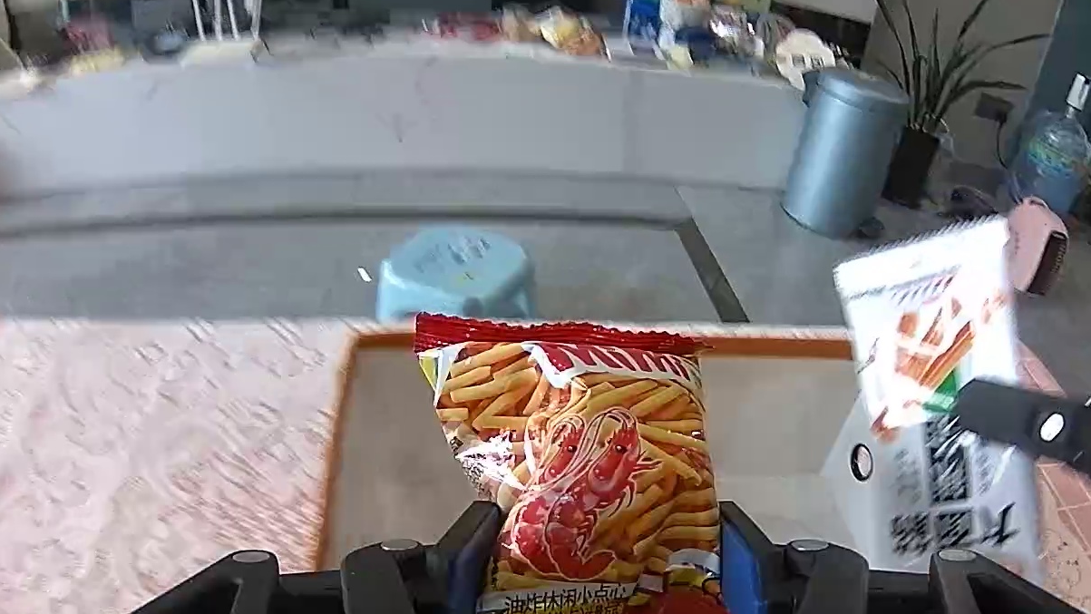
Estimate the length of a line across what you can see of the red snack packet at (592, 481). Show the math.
Physical size ~ 4.7 cm
Edge pixels: (482, 495), (710, 467)
Size in pixels = sqrt((710 - 482)**2 + (495 - 467)**2) = 230 px
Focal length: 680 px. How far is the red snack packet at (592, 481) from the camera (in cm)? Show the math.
Depth = focal length * physical size / size in pixels = 680 * 4.7 / 230 = 13.9 cm
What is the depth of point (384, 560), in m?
0.096
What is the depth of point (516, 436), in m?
0.139
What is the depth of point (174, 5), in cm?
134.7
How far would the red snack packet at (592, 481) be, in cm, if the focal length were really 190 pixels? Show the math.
Depth = focal length * physical size / size in pixels = 190 * 4.7 / 230 = 3.9 cm
